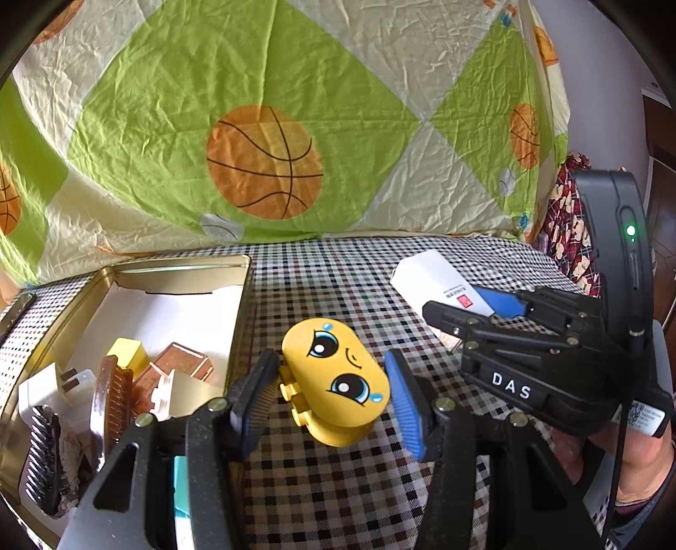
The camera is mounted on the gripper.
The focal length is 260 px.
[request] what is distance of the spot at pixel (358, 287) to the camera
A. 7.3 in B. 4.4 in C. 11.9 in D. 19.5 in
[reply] C
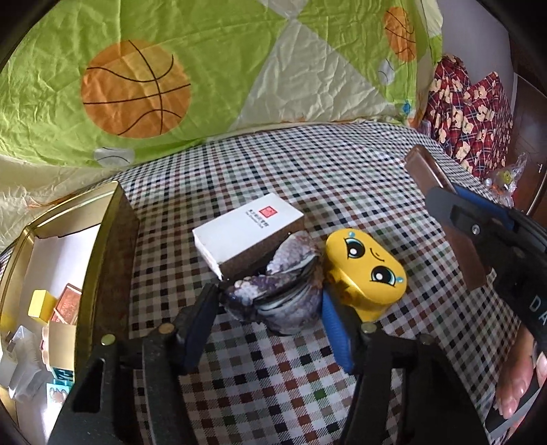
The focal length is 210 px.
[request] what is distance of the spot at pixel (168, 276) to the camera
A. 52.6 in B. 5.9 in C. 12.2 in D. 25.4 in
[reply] B
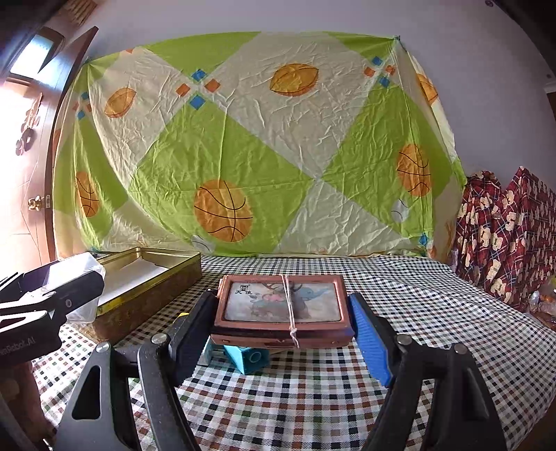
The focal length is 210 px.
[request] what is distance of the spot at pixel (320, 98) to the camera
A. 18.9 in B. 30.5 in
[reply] A
